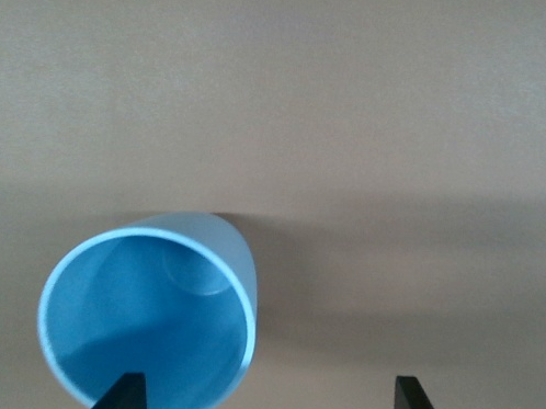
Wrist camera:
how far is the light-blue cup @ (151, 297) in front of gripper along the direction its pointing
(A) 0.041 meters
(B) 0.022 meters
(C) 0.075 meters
C
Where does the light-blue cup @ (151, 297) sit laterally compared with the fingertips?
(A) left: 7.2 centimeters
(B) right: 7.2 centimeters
A
